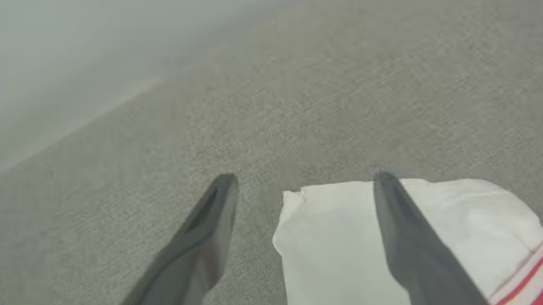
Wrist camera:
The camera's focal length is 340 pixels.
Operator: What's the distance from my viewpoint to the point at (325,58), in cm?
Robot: approximately 26.2 cm
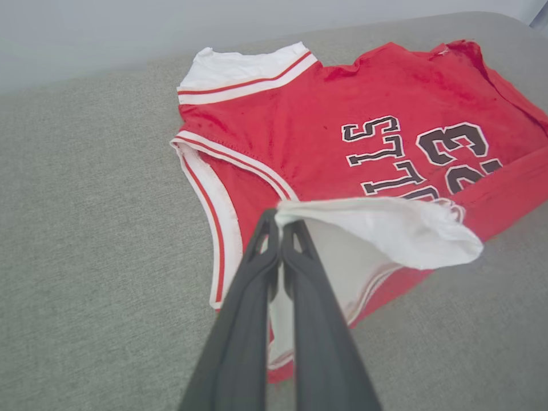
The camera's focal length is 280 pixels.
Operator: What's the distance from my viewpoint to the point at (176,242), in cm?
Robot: approximately 22.5 cm
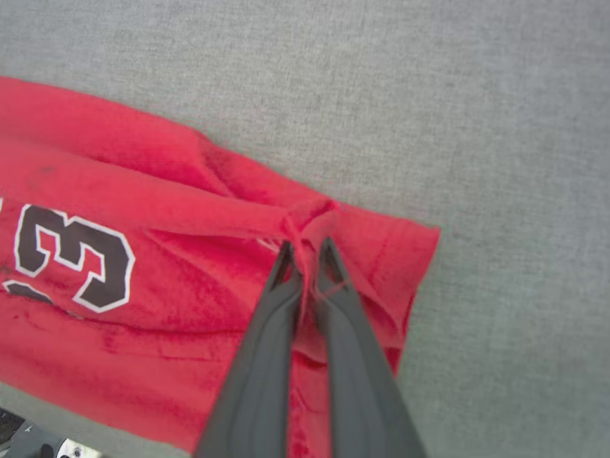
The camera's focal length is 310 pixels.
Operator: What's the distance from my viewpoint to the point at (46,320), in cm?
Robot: approximately 16.2 cm
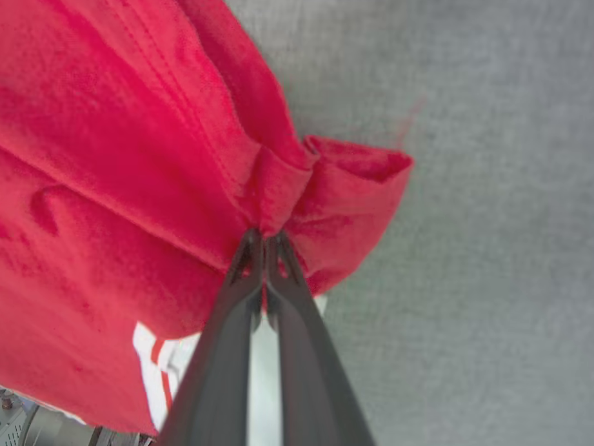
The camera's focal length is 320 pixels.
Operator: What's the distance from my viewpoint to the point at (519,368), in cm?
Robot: approximately 15.3 cm
